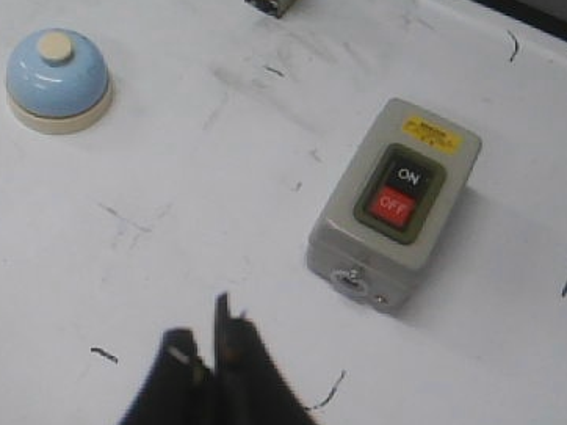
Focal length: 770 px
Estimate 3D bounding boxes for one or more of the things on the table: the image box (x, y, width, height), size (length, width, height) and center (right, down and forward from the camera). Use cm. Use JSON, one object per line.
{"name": "gray on-off switch box", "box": [307, 99, 174, 212], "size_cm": [9.7, 5.5, 5.4], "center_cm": [5.5, -0.3, 42.0]}
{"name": "blue round button", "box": [6, 28, 105, 104], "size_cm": [5.7, 4.3, 4.3], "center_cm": [-12.8, -7.3, 43.0]}

